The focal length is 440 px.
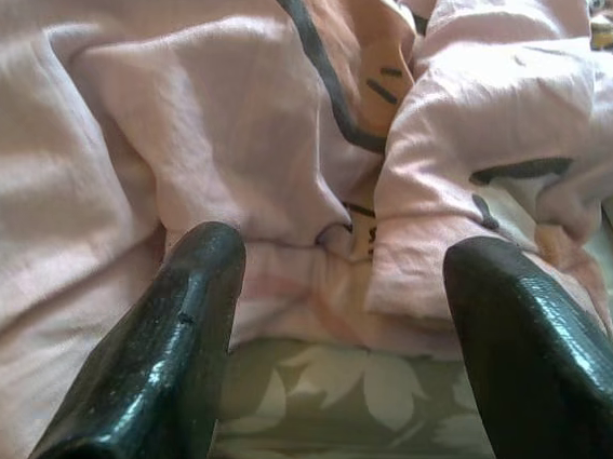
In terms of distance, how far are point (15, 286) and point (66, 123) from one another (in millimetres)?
58

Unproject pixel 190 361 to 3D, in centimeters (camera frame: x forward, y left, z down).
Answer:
(6.2, 1.7, 1.9)

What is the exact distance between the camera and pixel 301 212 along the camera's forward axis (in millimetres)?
203

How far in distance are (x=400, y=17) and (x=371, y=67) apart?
2.9 centimetres

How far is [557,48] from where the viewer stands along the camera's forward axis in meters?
0.22

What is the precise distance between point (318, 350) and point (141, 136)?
5.30 inches

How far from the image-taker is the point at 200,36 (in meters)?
0.17

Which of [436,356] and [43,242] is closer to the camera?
[43,242]

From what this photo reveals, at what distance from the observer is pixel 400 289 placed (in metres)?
0.18

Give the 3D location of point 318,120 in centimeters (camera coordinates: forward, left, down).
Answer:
(19.3, -0.5, -4.9)

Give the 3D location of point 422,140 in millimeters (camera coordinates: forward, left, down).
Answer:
(199, -53, -41)

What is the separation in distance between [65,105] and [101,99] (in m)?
0.01

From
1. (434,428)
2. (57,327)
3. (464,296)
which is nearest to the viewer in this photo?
(464,296)

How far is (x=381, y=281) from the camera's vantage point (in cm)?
18.4

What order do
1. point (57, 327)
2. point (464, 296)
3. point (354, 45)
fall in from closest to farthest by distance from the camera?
point (464, 296) < point (57, 327) < point (354, 45)

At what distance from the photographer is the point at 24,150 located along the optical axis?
0.15m

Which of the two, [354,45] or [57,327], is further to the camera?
[354,45]

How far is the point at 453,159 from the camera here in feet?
0.66

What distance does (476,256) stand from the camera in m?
0.09

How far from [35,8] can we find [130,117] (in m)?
0.05

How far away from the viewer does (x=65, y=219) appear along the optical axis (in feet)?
0.49

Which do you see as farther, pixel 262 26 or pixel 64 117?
pixel 262 26
